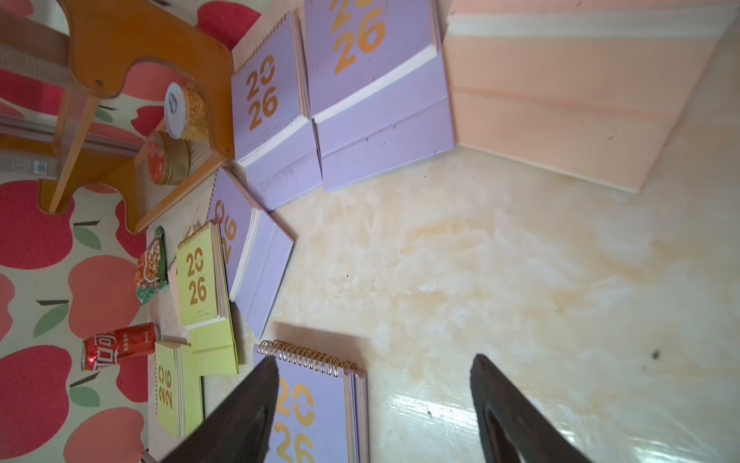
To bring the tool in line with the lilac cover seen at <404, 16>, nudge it right.
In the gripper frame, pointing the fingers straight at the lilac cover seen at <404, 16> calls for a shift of 3 centimetres right and 14 centimetres up.
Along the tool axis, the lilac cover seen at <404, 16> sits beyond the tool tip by 21 centimetres.
